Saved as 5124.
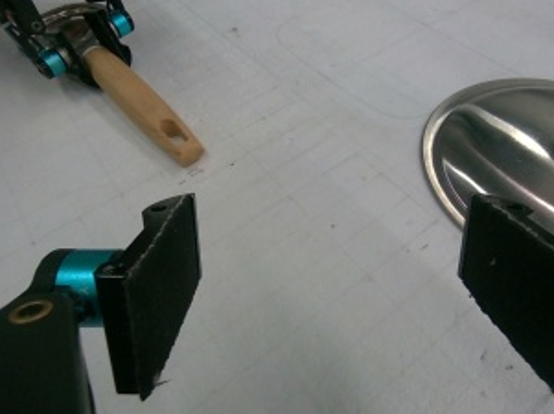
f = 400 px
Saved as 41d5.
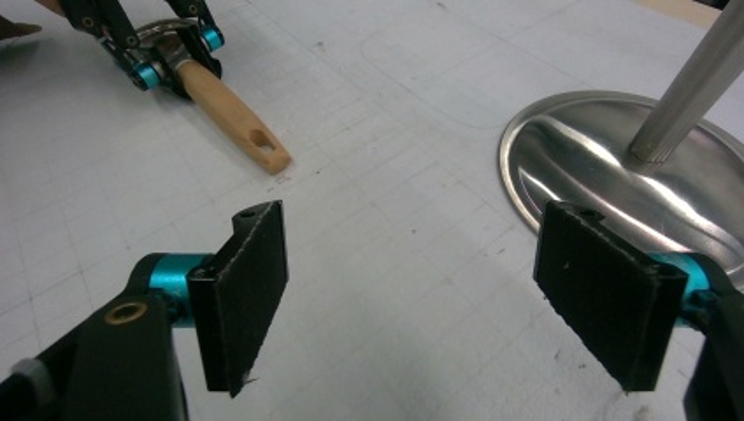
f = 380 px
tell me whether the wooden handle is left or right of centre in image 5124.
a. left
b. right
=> a
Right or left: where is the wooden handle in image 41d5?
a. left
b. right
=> a
